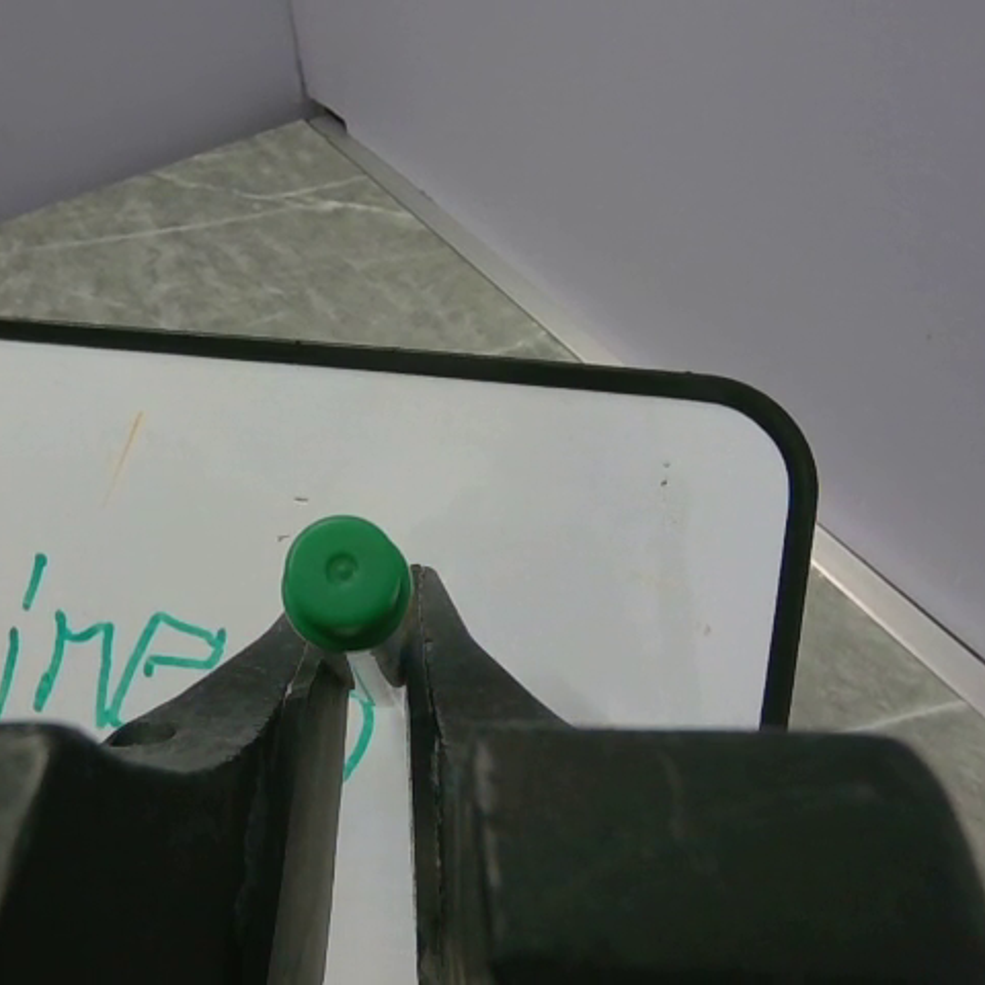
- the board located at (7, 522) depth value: 21cm
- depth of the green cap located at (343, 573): 9cm
